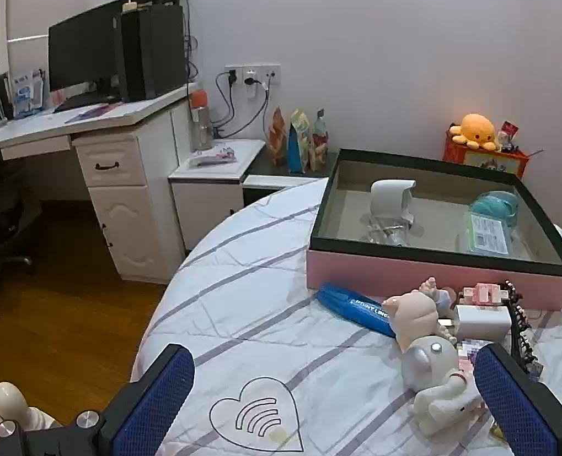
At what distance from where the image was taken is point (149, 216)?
1184 millimetres

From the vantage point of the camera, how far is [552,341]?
232mm

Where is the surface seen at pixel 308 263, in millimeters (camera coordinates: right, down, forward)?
(25, 32, 310)

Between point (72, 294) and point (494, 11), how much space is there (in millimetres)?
2181

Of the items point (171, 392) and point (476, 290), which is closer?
point (171, 392)

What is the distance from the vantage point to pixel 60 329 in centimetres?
116.7

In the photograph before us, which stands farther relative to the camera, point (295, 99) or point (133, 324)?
point (295, 99)

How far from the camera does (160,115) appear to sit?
44.73 inches

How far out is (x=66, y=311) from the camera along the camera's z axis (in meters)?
1.251

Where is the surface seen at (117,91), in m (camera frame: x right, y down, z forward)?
(-0.713, -0.584, 1.253)

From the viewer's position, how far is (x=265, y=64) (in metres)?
1.312

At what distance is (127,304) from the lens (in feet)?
4.222

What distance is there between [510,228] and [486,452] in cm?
29.0

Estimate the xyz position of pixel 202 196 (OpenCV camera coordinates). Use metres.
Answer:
(-0.300, -0.119, 1.262)

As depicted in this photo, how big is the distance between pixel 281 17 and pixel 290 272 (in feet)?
4.054

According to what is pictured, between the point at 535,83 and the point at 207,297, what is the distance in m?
1.546

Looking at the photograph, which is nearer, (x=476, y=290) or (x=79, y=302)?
(x=476, y=290)

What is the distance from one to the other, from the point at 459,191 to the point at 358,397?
0.364 m

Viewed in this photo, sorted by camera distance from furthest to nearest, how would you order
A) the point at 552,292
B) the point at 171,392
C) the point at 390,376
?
the point at 552,292
the point at 390,376
the point at 171,392

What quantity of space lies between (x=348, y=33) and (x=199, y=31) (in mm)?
630

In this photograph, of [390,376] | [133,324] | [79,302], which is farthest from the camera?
[79,302]

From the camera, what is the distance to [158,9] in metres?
1.009

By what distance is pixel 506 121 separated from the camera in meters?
1.199
